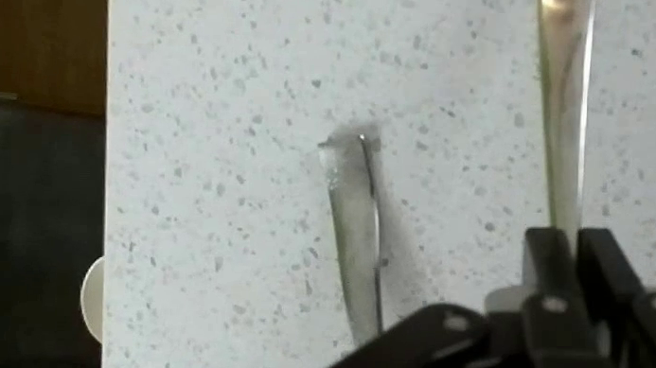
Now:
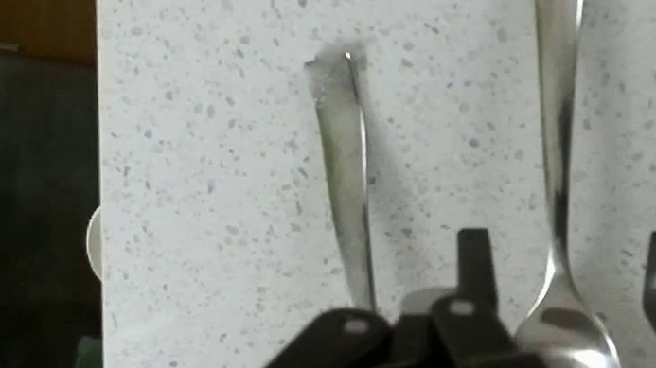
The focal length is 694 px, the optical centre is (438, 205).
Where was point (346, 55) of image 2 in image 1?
[360, 136]
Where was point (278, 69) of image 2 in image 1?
[291, 148]
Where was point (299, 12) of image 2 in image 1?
[313, 93]
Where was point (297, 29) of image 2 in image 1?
[311, 110]
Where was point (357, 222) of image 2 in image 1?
[370, 303]
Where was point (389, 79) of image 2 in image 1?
[403, 161]
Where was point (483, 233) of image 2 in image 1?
moved
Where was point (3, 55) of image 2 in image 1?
[2, 106]
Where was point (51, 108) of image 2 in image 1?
[49, 159]
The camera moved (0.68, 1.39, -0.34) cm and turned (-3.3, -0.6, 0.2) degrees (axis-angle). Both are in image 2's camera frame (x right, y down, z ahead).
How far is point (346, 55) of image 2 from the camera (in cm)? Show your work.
Match in image 1: (360, 136)
Lens distortion: small
Corrected for the turn = (360, 136) rotated by (3.3, 0.6, -0.2) degrees = (366, 96)
Shift in y = 96 − 55 = 41 px
Pixels from centre = 96 − 205 = -109 px
Depth = (focal length × move down − pixels from centre × move ahead) / shift = (694 × 1.39 − (-109) × (-0.34)) / 41 = (964.66 − 37.06) / 41 = 927.6 / 41 = 22.6 cm
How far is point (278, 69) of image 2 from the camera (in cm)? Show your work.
Match in image 1: (291, 148)
Lens distortion: small
Corrected for the turn = (291, 148) rotated by (3.3, 0.6, -0.2) degrees = (297, 108)
Shift in y = 108 − 69 = 39 px
Pixels from centre = 108 − 205 = -97 px
Depth = (focal length × move down − pixels from centre × move ahead) / shift = (694 × 1.39 − (-97) × (-0.34)) / 39 = (964.66 − 32.98) / 39 = 931.68 / 39 = 23.9 cm
